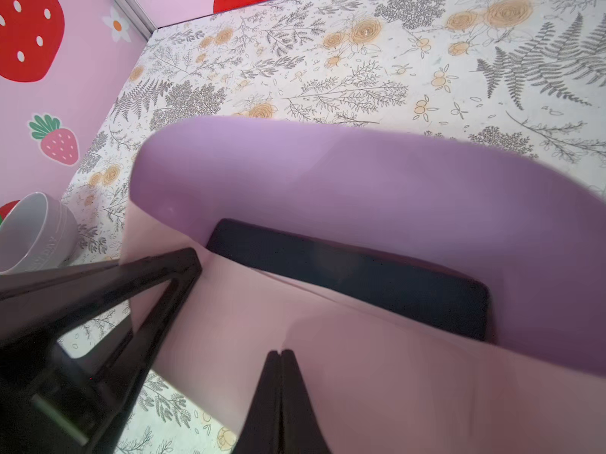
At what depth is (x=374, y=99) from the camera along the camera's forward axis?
29.7 centimetres

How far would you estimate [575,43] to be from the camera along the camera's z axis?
251 mm

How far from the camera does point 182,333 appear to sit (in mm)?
116

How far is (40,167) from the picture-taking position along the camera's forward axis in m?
0.444

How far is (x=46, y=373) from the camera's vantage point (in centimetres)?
6.8

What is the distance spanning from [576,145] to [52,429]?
0.349 metres

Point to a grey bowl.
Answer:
[28, 235]

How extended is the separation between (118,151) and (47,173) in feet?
0.579

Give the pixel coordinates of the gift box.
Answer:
[351, 275]

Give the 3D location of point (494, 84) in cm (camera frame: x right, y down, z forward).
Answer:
(18.3, -12.9, 26.0)

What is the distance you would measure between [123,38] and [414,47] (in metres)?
0.629

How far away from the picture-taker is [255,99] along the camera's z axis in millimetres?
360

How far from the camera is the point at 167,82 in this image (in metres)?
0.450

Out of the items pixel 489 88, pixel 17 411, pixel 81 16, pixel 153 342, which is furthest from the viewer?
pixel 81 16

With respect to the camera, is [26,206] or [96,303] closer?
[96,303]

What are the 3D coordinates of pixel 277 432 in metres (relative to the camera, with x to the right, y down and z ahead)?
(-0.007, 0.047, 0.063)

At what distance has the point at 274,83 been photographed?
359 millimetres

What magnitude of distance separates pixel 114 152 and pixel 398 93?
46.5 centimetres

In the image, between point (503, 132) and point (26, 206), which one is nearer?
point (503, 132)
